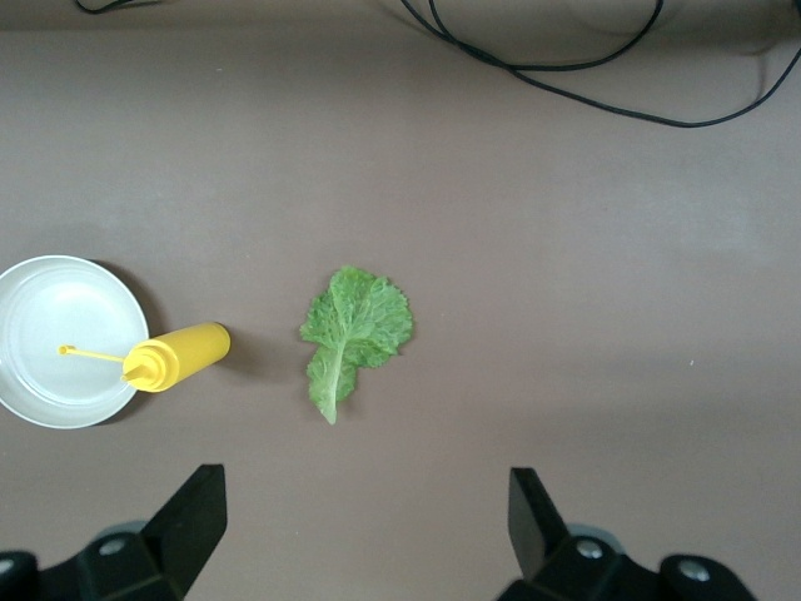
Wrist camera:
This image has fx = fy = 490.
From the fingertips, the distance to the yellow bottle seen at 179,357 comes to 33.6 centimeters.
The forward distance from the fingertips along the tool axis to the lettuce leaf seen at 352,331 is 38.2 centimeters.
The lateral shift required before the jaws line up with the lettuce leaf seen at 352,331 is 4.3 centimeters left.
